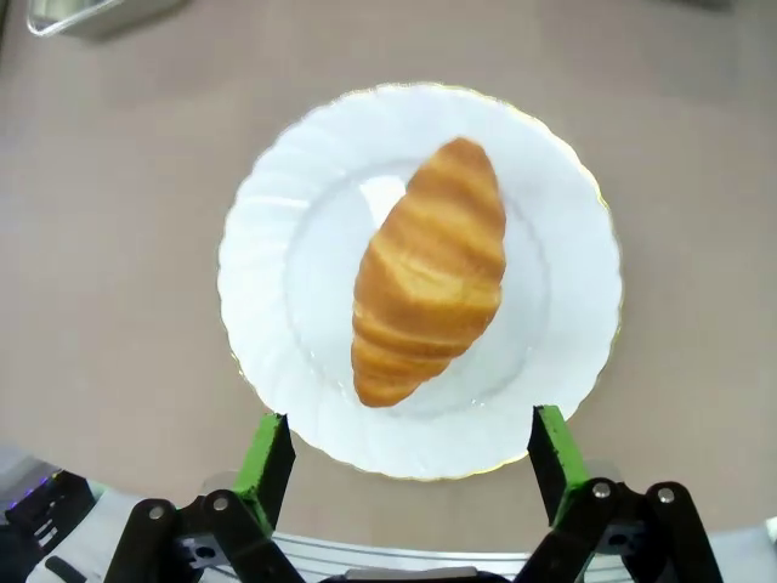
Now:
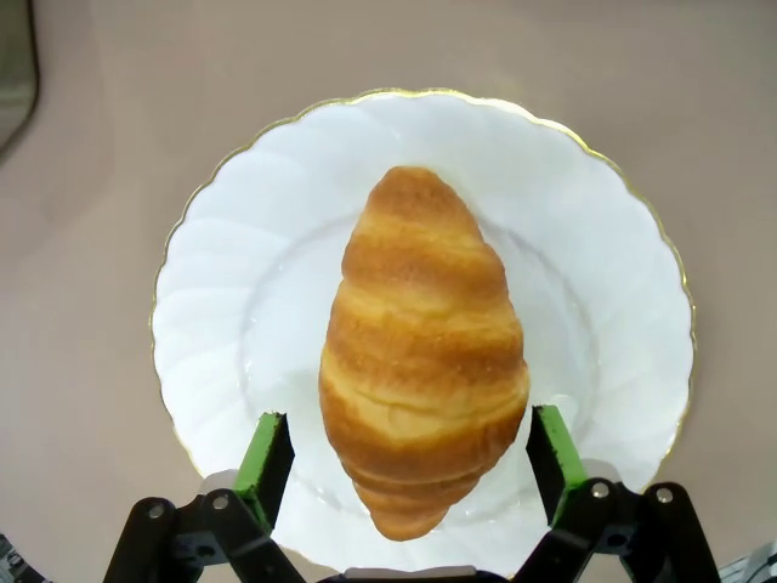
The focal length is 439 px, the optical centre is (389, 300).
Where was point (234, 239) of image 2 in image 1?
[333, 148]
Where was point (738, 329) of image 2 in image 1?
[654, 326]
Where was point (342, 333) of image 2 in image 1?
[398, 222]
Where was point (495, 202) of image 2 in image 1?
[512, 179]
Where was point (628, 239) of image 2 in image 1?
[588, 229]
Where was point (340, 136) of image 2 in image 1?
[431, 107]
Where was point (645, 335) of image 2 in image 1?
[584, 298]
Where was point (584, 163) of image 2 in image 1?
[574, 173]
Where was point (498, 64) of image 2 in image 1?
[540, 98]
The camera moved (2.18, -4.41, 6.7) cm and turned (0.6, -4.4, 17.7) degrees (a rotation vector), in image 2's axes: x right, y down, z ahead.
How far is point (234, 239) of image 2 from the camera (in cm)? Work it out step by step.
In image 1: (333, 148)
Lens distortion: small
Without the rotation = (333, 148) rotated by (-0.6, 4.4, -17.7) degrees = (324, 173)
Parallax in x = 324 - 234 = 90 px
Pixels from centre = 324 - 389 = -65 px
Depth = (focal length × move right - pixels from centre × move ahead) / parallax = (439 × 2.18 - (-65) × 6.7) / 90 = (957.02 - (-435.5)) / 90 = 1392.52 / 90 = 15.5 cm
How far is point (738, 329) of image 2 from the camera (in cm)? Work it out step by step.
In image 1: (654, 326)
Lens distortion: too large to triangulate
Depth by eye ≈ 13.9 cm
